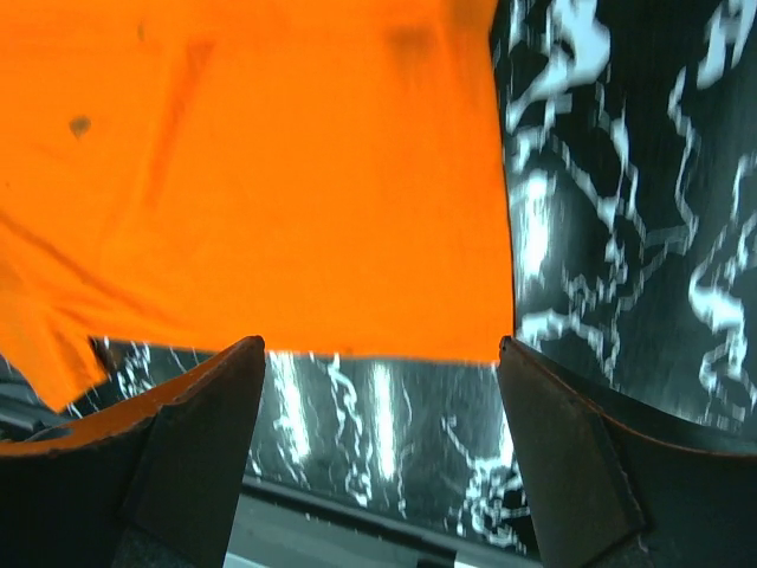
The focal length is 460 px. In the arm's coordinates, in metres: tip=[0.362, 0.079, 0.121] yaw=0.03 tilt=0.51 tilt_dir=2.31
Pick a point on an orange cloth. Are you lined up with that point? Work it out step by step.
Orange cloth: at (230, 170)
Spot straight below the gripper: (453, 230)
Gap right in the image ≈ -0.134 m
Gap up in the image ≈ 0.022 m
Image right, in the arm's axes = (cos(yaw), sin(yaw)) = (cos(0.03), sin(0.03)) = (1.000, 0.030)
Image up, in the arm's axes = (-sin(yaw), cos(yaw)) = (-0.030, 1.000)
Move = gap right × image right + gap up × image up = -0.134 × (1.000, 0.030) + 0.022 × (-0.030, 1.000) = (-0.135, 0.018) m
Target = tip + move = (0.362, 0.079) + (-0.135, 0.018) = (0.227, 0.097) m
Length of the move = √((-0.135)² + 0.018²) = 0.136 m
Lined up (within 0.02 m)? 0.136 ≥ 0.02, so no
